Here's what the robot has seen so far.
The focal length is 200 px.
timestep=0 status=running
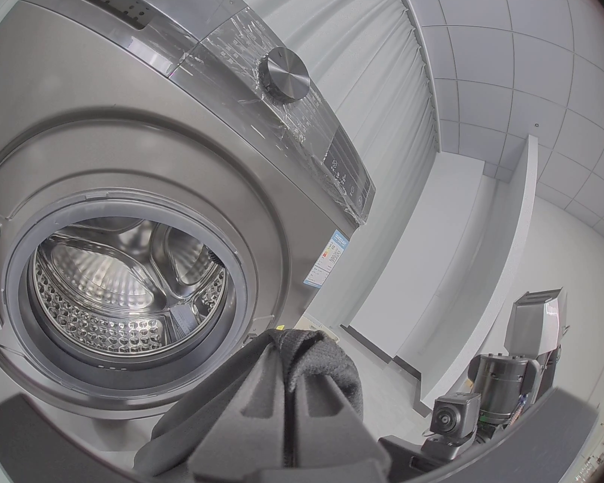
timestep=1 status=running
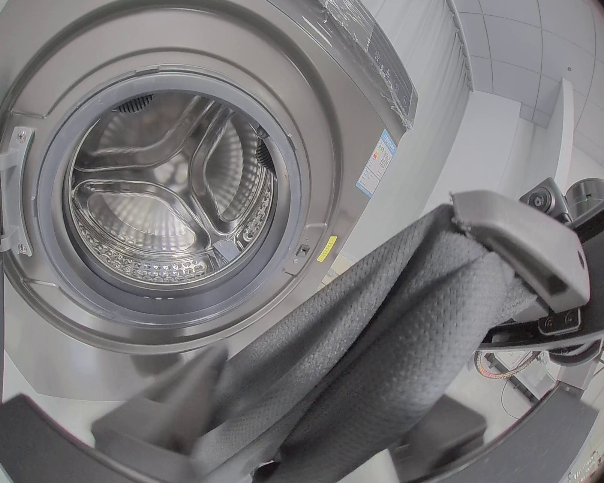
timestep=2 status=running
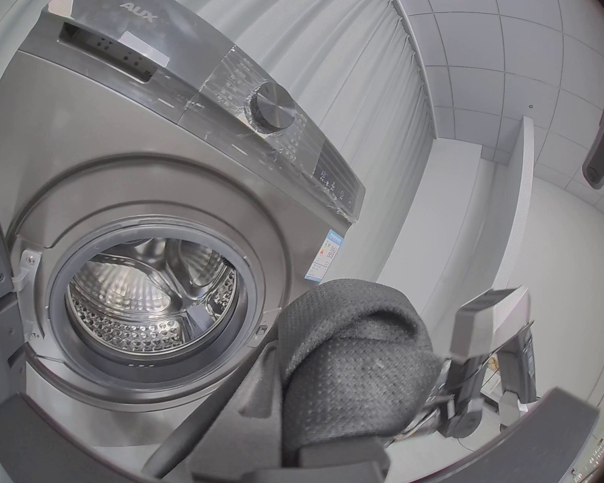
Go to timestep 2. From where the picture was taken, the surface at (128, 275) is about 39.0 cm away.
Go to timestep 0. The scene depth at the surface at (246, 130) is 17.1 cm.
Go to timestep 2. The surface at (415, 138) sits 187.3 cm from the camera.
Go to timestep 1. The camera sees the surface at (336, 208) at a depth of 31.8 cm.
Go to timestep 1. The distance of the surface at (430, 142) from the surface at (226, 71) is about 196.8 cm.
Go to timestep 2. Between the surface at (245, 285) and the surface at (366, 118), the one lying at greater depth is the surface at (366, 118).
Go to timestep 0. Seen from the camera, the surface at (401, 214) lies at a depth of 210.8 cm.
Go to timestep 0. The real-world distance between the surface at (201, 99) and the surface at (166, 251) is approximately 41.7 cm.
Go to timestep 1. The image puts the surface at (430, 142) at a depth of 148.0 cm.
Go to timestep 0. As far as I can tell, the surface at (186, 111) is 12.8 cm from the camera.
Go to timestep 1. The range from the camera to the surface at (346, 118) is 23.2 cm.
